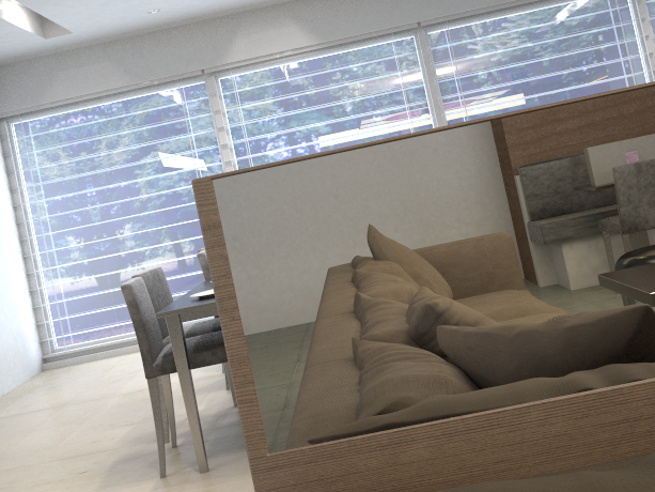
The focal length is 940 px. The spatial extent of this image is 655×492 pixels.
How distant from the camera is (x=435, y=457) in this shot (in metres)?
1.09

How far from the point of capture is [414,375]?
1.09 meters

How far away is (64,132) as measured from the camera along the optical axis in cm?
771

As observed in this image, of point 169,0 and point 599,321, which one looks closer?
point 599,321

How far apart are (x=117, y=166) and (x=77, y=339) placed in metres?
1.47

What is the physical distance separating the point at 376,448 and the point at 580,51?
7.01 m

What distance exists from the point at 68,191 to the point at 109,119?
0.69 metres

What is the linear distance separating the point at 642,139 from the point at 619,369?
26 cm

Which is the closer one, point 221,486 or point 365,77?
point 221,486

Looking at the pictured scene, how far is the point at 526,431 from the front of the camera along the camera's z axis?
3.56ft

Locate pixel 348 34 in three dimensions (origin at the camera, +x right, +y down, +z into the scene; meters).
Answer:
(0.17, -1.69, 7.44)

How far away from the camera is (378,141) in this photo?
1.07 m

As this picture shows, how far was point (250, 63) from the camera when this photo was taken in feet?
24.8

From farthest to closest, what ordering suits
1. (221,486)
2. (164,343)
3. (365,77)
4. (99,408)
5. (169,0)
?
(365,77), (169,0), (99,408), (164,343), (221,486)

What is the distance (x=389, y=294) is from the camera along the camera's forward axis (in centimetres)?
108

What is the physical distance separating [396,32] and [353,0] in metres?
0.44

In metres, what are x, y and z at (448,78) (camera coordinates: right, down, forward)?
(0.98, -1.36, 7.62)

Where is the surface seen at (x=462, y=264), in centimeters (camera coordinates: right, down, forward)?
(15, 2, 108)

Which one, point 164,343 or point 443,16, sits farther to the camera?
point 443,16

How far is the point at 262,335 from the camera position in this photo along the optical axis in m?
1.09

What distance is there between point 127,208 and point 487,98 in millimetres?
3073

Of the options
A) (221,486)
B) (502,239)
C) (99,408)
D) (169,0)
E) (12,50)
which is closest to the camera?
(502,239)

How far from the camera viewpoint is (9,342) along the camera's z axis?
23.2ft
